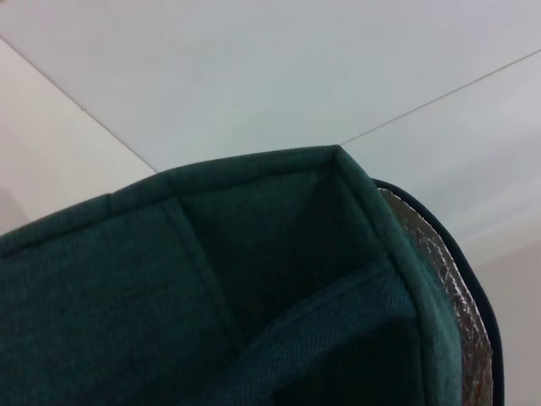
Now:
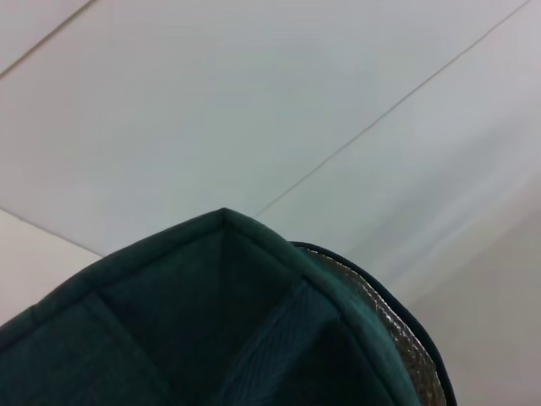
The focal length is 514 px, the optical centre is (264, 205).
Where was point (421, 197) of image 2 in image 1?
[473, 182]
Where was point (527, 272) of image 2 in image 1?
out of view
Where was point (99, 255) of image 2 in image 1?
[143, 163]
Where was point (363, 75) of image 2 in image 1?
[457, 36]
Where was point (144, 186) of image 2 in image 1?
[204, 102]
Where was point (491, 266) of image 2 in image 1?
[518, 268]
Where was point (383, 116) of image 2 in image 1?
[463, 86]
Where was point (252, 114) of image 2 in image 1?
[331, 52]
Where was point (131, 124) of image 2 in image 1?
[207, 33]
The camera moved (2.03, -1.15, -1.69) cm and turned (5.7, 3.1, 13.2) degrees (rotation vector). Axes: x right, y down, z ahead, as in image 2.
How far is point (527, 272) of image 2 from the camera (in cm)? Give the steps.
Same point in image 1: out of view, so can't triangulate
Depth ≈ 150.9 cm
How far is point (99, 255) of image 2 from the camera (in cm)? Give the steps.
Same point in image 1: (143, 163)
Lens distortion: small
Without the rotation = (143, 163) rotated by (-5.7, -3.1, -13.2) degrees = (113, 246)
Parallax in x = 113 − 99 = 14 px
Pixels from centre = 113 − 264 = -151 px
Depth = (focal length × move right − pixels from centre × move ahead) ÷ parallax = (514 × 2.03 − (-151) × (-1.69)) ÷ 14 = (1043.42 − 255.19) ÷ 14 = 788.23 ÷ 14 = 56.3 cm
